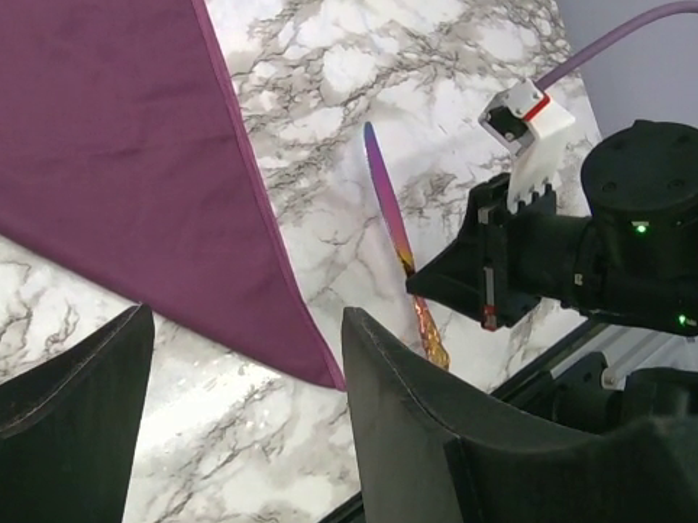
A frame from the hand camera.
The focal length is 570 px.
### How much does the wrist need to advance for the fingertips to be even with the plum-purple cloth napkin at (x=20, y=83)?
23.2 cm from the fingertips.

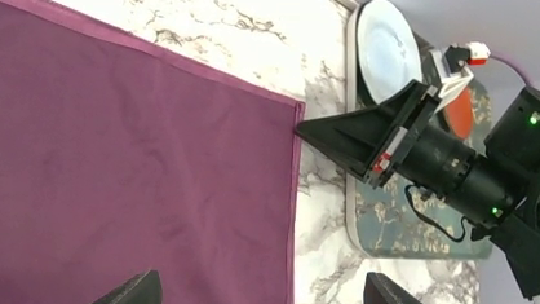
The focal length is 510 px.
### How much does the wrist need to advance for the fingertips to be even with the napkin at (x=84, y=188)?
15.2 cm from the fingertips.

